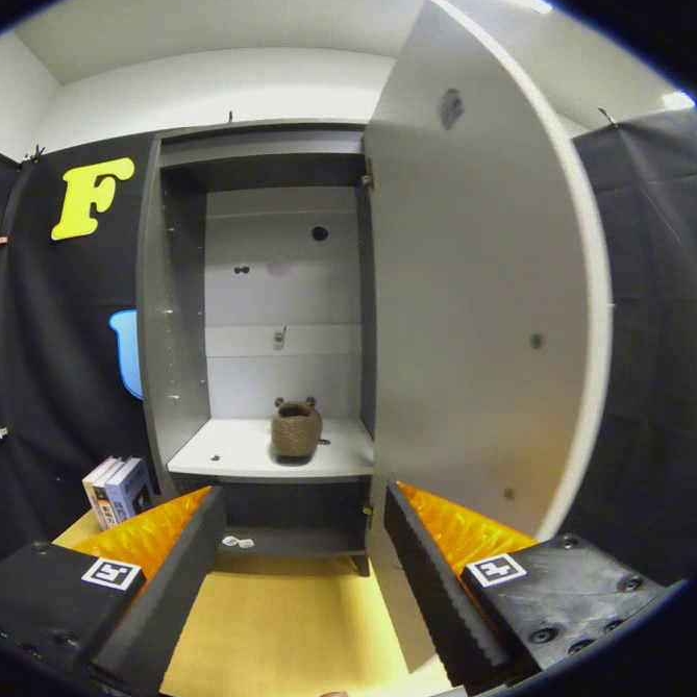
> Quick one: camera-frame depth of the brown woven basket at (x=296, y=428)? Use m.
0.513 metres
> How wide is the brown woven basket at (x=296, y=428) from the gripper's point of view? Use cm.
8.2 centimetres
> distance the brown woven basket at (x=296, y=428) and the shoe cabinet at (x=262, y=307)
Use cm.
34.1 centimetres
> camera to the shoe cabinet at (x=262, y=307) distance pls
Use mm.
735 millimetres
